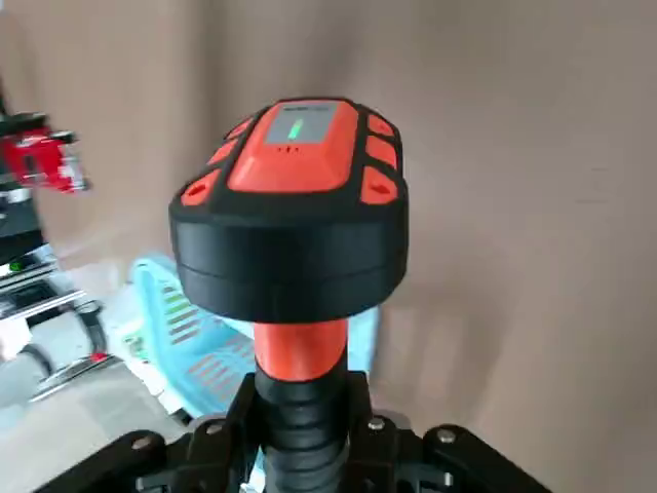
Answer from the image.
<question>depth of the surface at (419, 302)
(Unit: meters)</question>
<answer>~0.471 meters</answer>
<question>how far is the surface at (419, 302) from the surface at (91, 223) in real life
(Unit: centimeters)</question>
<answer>~91.4 centimeters</answer>
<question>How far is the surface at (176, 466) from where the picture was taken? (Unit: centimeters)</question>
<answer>~10.0 centimeters</answer>
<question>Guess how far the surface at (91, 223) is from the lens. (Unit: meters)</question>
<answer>~1.019 meters</answer>
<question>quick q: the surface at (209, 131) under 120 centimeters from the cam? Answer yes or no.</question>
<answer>yes</answer>
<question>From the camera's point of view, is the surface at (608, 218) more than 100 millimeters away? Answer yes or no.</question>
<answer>yes</answer>
